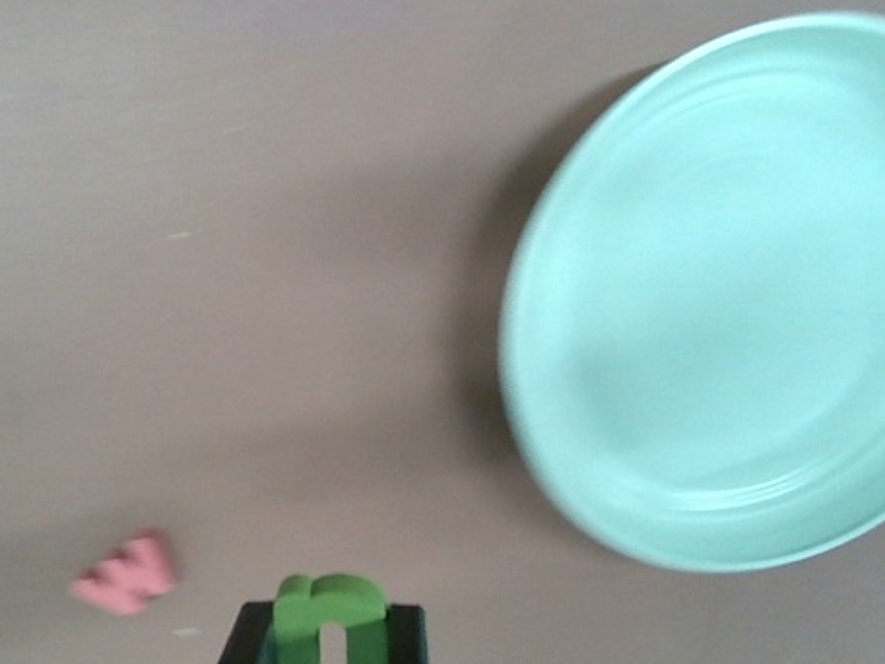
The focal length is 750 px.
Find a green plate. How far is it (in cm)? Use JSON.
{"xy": [753, 307], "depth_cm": 28.2}
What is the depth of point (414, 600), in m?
0.309
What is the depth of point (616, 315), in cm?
27.6
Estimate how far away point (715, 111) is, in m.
0.255
